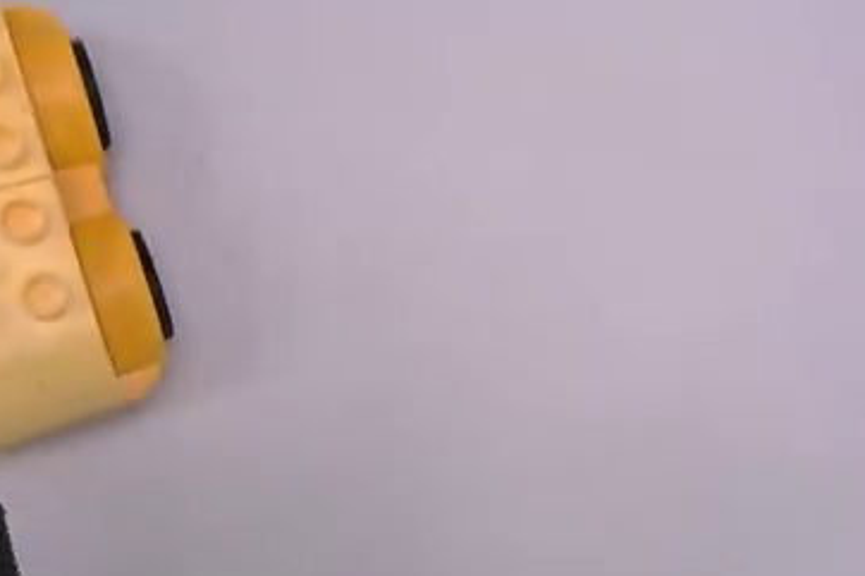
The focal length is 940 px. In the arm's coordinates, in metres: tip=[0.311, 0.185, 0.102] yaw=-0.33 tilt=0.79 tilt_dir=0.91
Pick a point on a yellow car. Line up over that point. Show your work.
Yellow car: at (8, 321)
Where the gripper would land: (281, 506)
Offset right in the picture ≈ -0.060 m
Offset up in the picture ≈ 0.037 m
Picture right, in the arm's axes = (cos(yaw), sin(yaw)) = (cos(-0.33), sin(-0.33)) = (0.946, -0.324)
Picture up, in the arm's axes = (-sin(yaw), cos(yaw)) = (0.324, 0.946)
Move = offset right · picture right + offset up · picture up = -0.060 · (0.946, -0.324) + 0.037 · (0.324, 0.946) = (-0.045, 0.054) m
Goal = tip + move = (0.311, 0.185) + (-0.045, 0.054) = (0.266, 0.239) m
Length of the move = √((-0.045)² + 0.054²) = 0.070 m
Lined up to begin with (within 0.02 m)? 0.070 ≥ 0.02, so no
